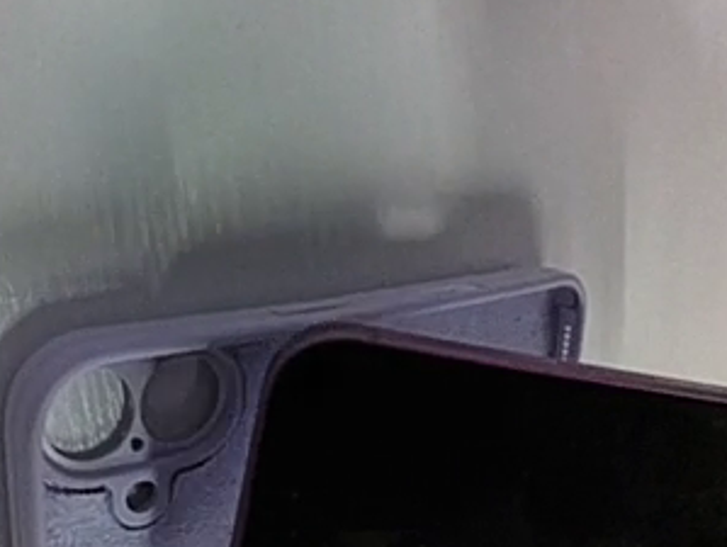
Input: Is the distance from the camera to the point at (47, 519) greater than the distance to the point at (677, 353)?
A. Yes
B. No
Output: B
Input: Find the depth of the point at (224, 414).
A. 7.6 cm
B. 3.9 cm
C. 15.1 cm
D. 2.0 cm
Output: C
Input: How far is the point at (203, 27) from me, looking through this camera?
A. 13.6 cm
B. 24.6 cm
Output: A
